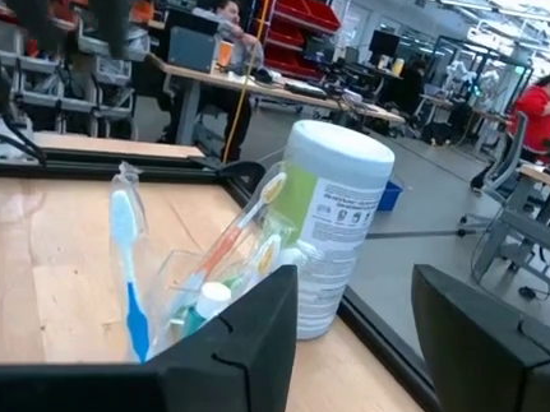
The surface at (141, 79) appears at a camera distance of 225 cm.
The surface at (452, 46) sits 531 cm from the camera.
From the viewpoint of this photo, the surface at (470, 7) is 513 cm away.
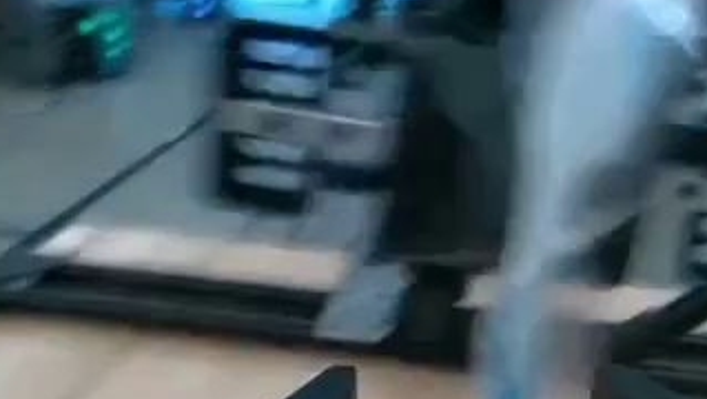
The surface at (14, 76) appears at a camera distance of 454 cm.
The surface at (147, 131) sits 387 cm from the camera.
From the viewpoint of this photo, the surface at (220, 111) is 23 cm away.
